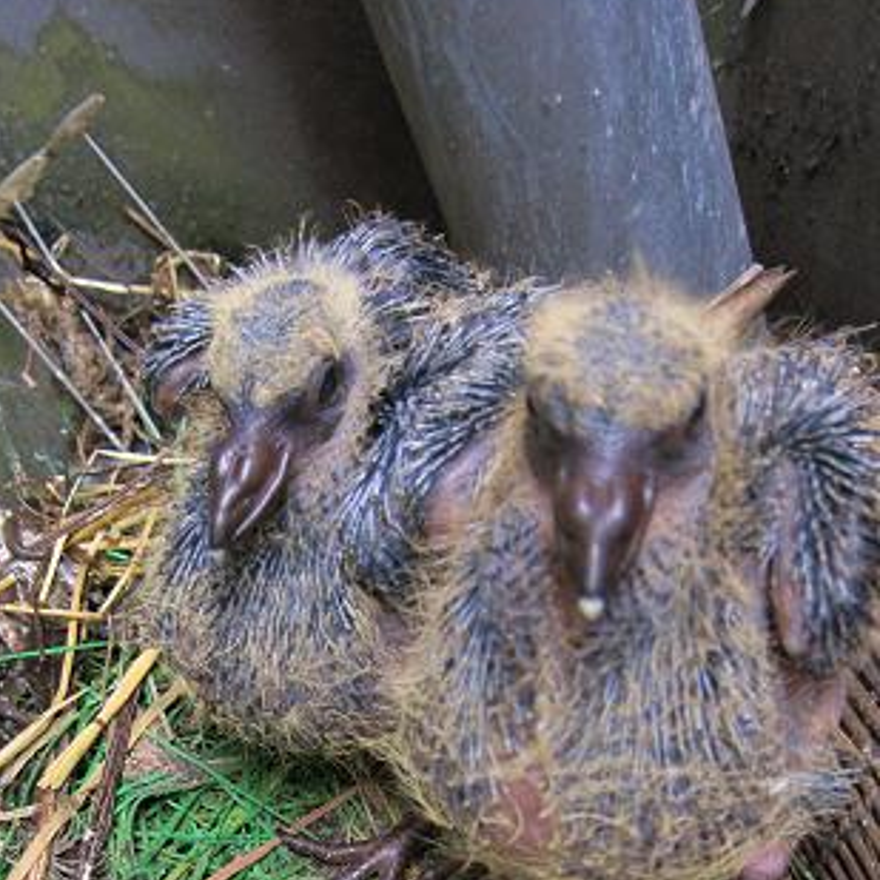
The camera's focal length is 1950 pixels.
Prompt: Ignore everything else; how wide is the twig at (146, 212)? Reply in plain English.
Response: My estimate is 0.2 centimetres.

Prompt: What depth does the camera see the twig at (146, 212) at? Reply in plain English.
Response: About 42.9 centimetres from the camera.

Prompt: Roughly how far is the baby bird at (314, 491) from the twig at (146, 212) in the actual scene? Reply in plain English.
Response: Roughly 15.0 centimetres.

